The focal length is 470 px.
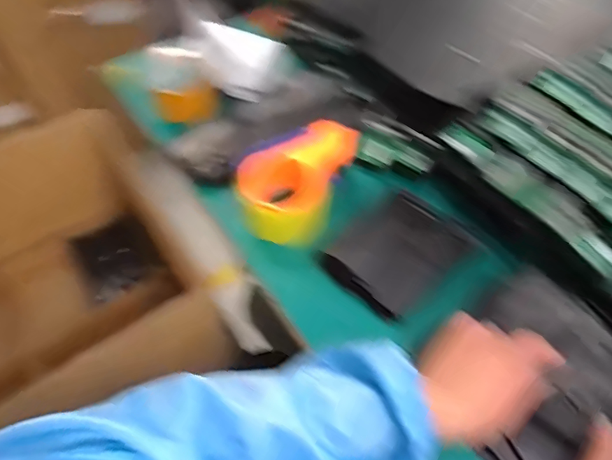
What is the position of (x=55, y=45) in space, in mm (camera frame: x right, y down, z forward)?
(-715, -528, 1343)

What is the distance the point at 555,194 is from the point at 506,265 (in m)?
0.09

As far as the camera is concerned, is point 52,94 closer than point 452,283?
No

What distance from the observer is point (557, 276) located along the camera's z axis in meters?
0.50

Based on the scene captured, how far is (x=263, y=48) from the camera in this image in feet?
2.22

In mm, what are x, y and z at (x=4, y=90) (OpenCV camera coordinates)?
(-862, -398, 1343)

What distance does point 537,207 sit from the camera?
1.676 ft

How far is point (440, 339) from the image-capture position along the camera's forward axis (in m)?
0.47

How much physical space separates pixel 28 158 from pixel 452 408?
745 millimetres

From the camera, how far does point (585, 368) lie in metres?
0.48

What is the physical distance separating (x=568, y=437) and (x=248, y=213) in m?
0.41

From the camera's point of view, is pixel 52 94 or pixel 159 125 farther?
pixel 52 94

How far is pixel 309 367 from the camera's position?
438 millimetres

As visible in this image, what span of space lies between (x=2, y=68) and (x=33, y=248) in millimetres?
745

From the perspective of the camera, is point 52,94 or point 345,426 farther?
point 52,94

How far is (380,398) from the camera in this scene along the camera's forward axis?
1.386ft

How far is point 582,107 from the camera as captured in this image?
62.9 cm

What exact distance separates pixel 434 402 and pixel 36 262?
750 mm

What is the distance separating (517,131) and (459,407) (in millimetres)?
351

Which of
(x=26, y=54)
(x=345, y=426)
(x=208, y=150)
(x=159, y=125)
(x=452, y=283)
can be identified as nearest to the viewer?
(x=345, y=426)

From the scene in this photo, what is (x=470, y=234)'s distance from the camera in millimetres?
556

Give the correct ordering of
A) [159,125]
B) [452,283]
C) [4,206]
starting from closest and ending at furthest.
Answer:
[452,283]
[159,125]
[4,206]

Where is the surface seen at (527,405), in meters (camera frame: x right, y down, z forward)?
(0.200, 0.158, 0.426)
